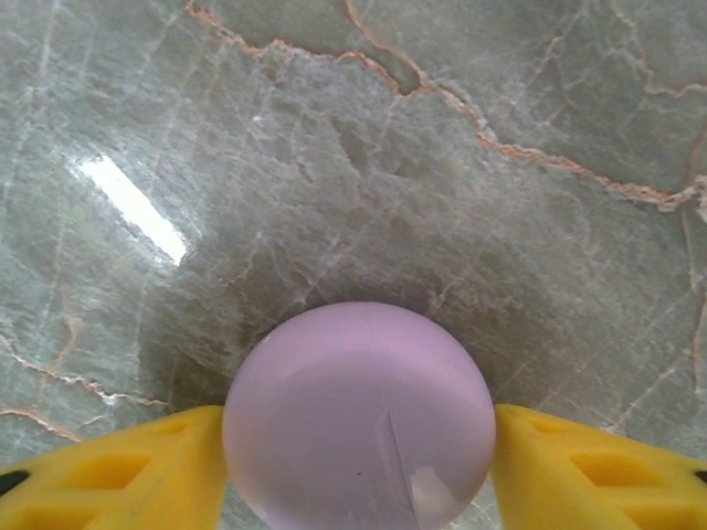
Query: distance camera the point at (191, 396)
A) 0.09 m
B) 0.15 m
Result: A
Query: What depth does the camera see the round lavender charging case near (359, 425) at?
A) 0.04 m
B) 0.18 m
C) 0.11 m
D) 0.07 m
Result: D
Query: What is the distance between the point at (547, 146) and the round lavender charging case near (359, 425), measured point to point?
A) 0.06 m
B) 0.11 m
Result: A
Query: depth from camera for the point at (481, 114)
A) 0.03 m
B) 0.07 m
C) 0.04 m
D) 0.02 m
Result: B
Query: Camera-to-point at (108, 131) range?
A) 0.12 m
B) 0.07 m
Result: B
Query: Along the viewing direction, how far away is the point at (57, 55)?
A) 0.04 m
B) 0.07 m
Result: B
